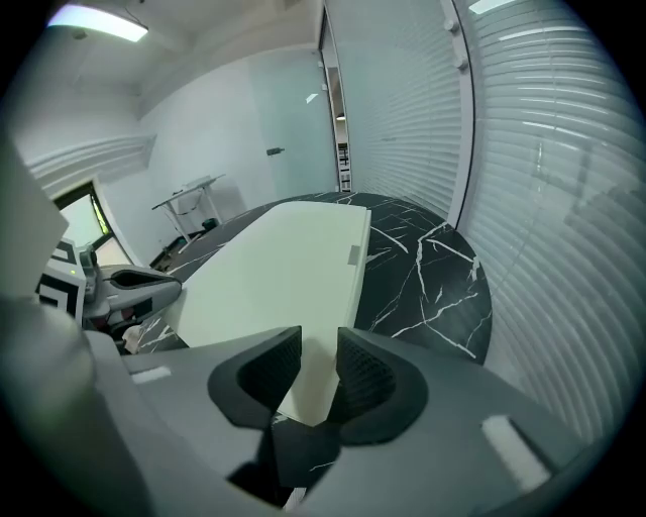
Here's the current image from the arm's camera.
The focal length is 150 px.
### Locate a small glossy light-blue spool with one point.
no small glossy light-blue spool visible

### What is the depth value of point column 418, row 142? A rough figure will do. Don't use digits.
thirty-seven centimetres

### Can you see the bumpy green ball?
no

### What's the depth to the table at column 435, row 272? A rough figure will do. Don't use digits.
twenty-one centimetres

